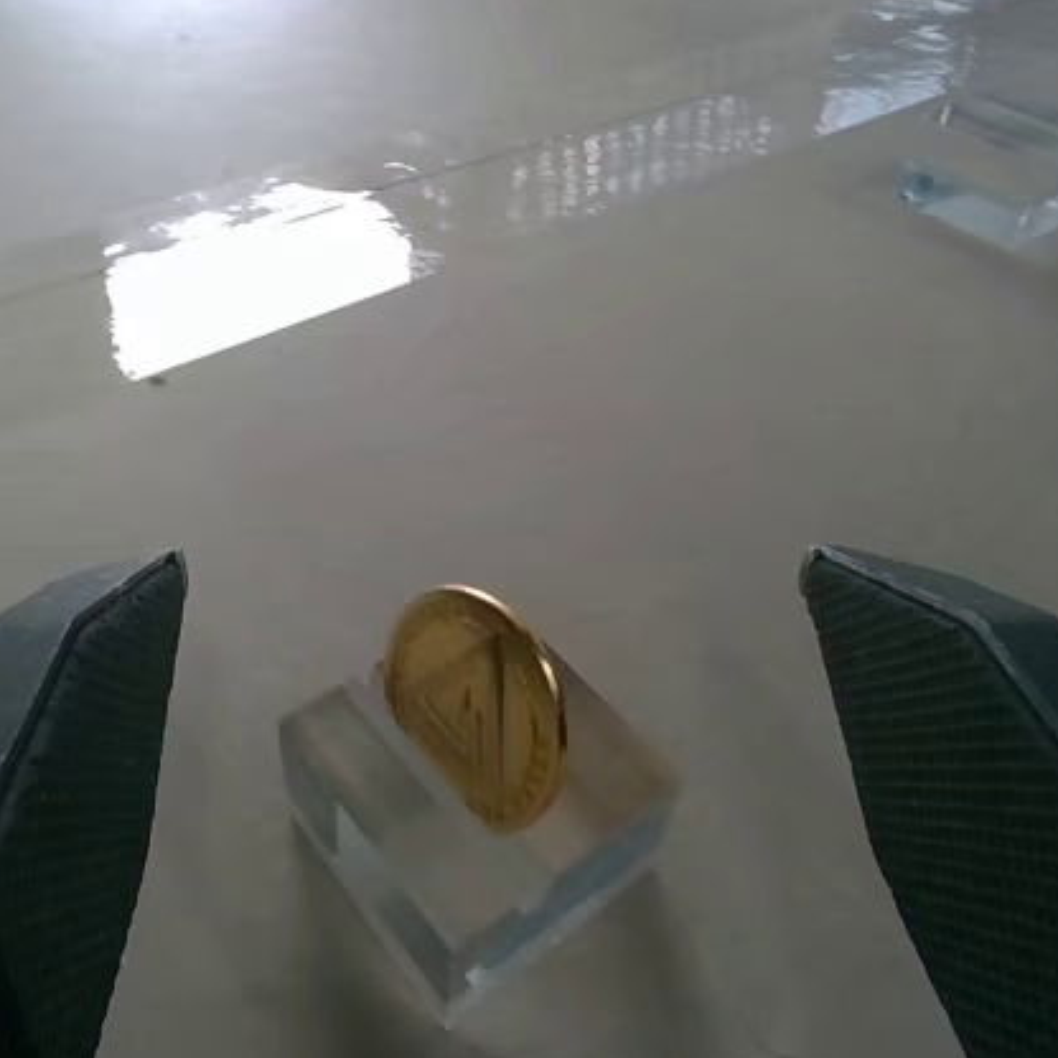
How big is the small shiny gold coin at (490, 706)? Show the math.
Actual size: about 2.5 cm
Endpoints: (408, 609), (559, 788)
Size in the image = sqrt((559 - 408)^2 + (788 - 609)^2) = 234 px
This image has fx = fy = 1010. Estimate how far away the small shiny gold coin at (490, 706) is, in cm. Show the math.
Depth = focal length * actual size / size in the image = 1010 * 2.5 / 234 = 10.8 cm
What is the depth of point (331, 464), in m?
0.175
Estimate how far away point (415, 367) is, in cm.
19.5
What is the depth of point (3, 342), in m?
0.203
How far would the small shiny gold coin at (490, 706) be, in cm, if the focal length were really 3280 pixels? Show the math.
Depth = focal length * actual size / size in the image = 3280 * 2.5 / 234 = 35.0 cm
